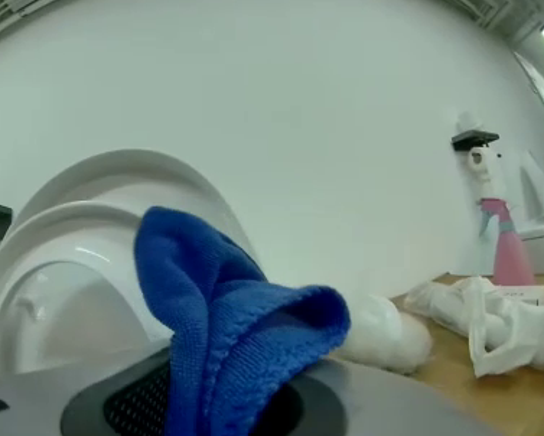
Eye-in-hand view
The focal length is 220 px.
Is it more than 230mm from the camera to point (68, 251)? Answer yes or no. no
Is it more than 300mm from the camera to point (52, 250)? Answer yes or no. no
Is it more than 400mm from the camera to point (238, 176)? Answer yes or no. yes
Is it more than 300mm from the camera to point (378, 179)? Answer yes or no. yes
